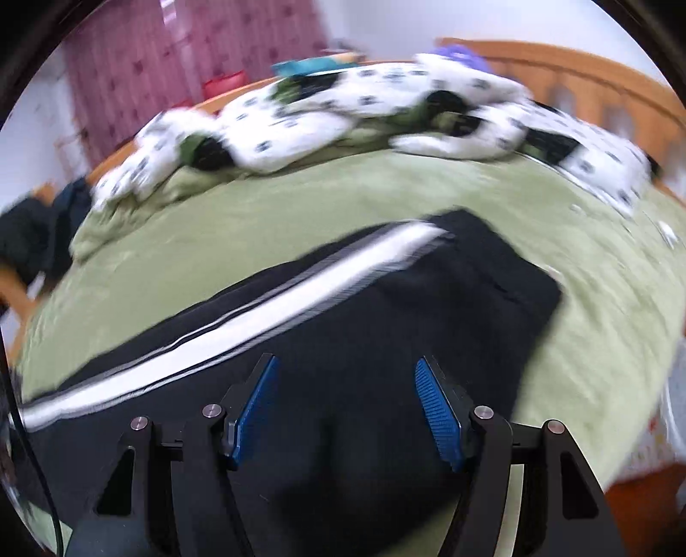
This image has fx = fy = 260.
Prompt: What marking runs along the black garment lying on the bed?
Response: A broad white stripe runs along its length.

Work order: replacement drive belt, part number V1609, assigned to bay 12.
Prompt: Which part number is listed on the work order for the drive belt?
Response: The part number listed is V1609.

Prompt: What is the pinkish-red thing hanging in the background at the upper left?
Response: It looks like a curtain.

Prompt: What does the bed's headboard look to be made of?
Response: Light brown wood

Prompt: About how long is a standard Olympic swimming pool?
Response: A standard Olympic swimming pool is 50 metres long.

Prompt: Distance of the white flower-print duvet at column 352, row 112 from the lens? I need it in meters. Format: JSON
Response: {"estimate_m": 0.506}

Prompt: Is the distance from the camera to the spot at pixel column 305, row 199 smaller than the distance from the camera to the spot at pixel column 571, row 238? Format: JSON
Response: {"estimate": false}

